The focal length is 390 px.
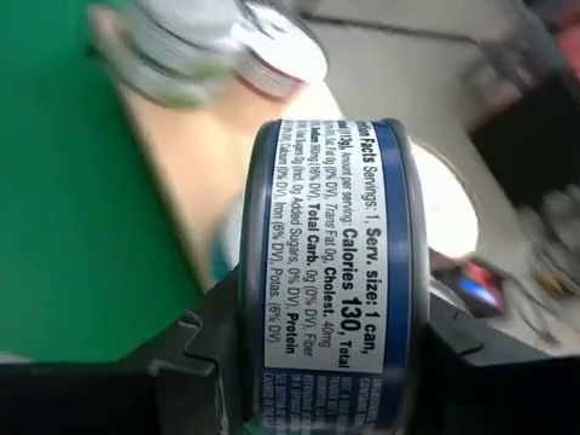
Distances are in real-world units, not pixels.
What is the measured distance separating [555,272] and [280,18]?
2554mm

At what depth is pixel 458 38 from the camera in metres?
3.127

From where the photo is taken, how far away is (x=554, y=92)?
2069 mm

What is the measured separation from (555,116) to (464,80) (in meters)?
0.869

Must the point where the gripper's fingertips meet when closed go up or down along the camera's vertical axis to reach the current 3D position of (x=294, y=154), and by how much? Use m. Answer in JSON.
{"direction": "up", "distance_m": 0.032}

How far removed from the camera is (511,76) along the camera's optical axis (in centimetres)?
269.9

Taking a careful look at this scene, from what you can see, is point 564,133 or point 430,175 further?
point 564,133

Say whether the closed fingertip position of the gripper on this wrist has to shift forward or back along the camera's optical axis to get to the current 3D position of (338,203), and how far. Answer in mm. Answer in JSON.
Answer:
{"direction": "back", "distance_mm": 30}

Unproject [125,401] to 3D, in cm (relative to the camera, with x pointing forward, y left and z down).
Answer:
(3.4, 1.5, 1.6)

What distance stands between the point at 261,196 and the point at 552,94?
2.504 m

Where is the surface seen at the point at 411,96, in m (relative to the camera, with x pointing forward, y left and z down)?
(2.363, -0.724, -0.725)

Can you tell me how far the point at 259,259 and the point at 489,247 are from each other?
7.404 ft

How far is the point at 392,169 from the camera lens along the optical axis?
84 millimetres

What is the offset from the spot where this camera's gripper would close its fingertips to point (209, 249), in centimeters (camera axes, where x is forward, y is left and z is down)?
(14.3, 6.0, 0.2)

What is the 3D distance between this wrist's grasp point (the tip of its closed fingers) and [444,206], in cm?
18.2

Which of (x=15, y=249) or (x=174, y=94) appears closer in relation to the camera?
(x=15, y=249)

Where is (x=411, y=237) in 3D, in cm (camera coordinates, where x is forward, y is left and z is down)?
(7.6, -2.3, 0.4)

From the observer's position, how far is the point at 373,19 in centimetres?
252.3

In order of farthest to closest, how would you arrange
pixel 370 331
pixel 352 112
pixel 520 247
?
pixel 520 247, pixel 352 112, pixel 370 331

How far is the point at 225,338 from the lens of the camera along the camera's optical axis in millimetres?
65

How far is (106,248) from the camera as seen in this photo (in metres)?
0.264

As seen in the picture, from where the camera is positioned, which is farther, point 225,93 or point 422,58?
point 422,58

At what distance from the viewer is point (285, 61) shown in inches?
12.67

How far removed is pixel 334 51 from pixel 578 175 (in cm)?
143.7

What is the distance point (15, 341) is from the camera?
0.710 ft

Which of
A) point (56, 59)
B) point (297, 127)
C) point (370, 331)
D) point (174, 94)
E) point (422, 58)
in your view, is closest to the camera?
point (370, 331)

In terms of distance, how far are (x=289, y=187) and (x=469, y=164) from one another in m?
2.507
